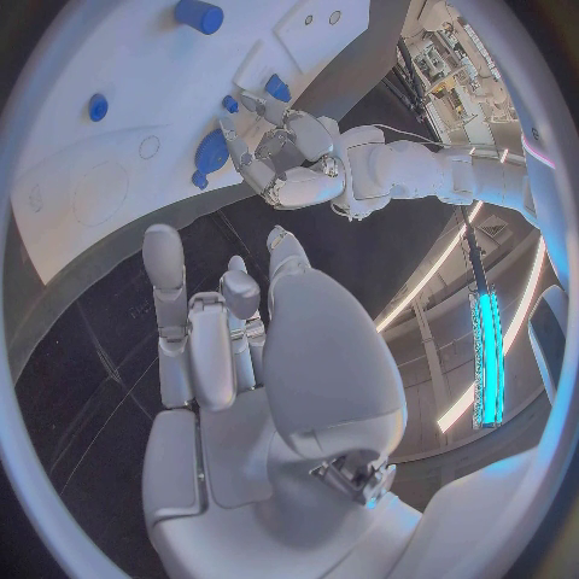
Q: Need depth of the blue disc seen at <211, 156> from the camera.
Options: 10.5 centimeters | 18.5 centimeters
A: 18.5 centimeters
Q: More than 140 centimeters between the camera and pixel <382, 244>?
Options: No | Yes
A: No
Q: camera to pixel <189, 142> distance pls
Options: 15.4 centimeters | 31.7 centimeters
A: 15.4 centimeters
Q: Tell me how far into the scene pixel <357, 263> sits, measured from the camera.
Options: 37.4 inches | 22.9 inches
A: 37.4 inches
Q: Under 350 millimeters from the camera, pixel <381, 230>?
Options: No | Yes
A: No
